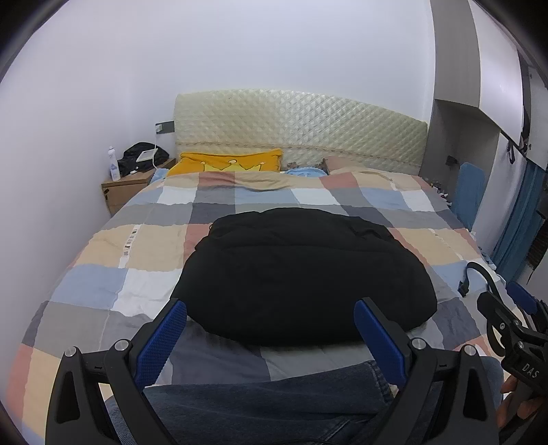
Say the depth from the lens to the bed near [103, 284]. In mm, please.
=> 433 millimetres
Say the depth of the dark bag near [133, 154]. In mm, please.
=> 1216 millimetres
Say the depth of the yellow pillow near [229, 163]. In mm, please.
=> 1086 millimetres
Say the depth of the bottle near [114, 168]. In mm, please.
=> 990 millimetres
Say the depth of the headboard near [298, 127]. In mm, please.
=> 1157 millimetres
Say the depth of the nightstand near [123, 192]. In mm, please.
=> 1062 millimetres
